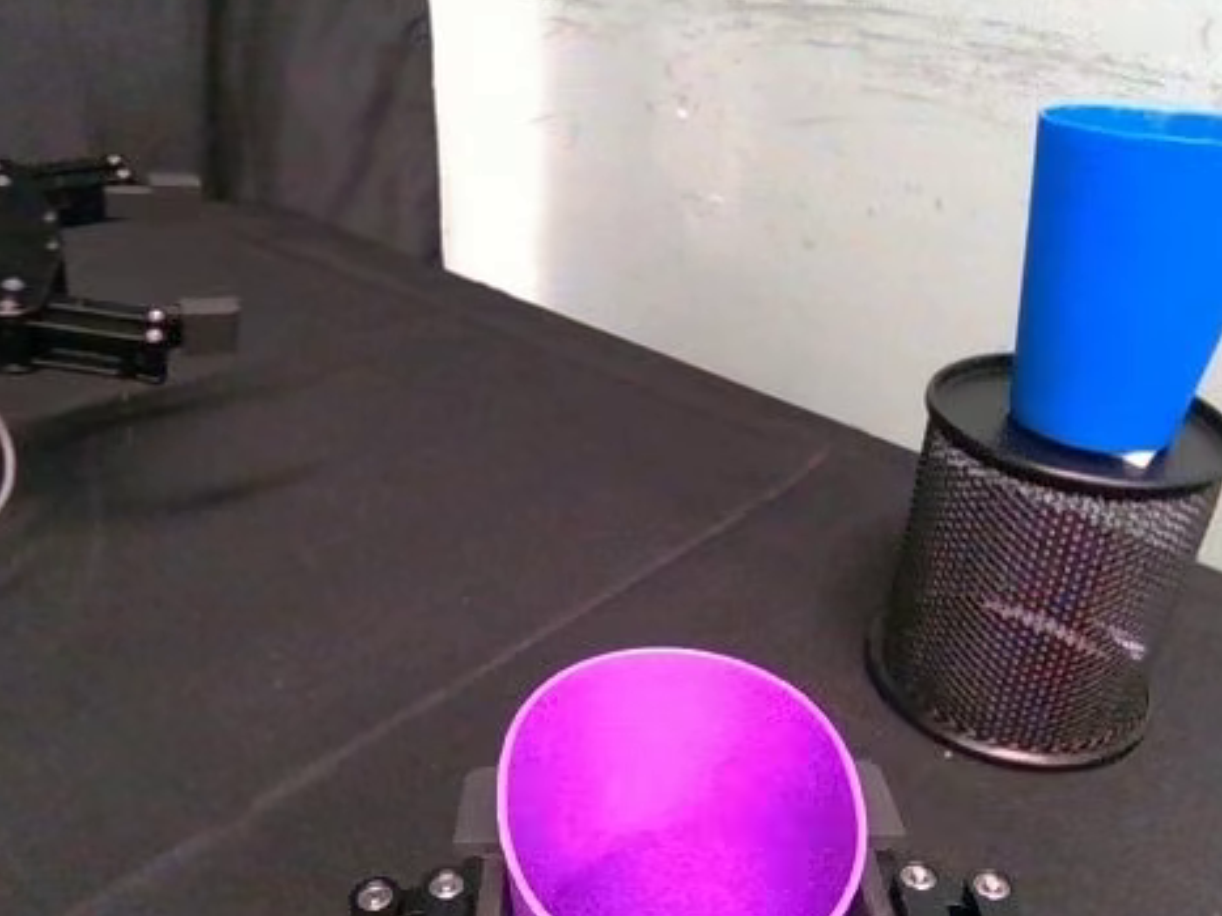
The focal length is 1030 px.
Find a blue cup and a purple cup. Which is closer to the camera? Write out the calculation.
Blue cup: pixel (1155, 208), depth ≈ 23.7 cm
Purple cup: pixel (679, 796), depth ≈ 17.3 cm
Comparison: 17.3 < 23.7
Closer to the camera: purple cup
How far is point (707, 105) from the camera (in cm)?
84.3
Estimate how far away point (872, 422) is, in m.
0.824
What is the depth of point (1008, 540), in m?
0.276
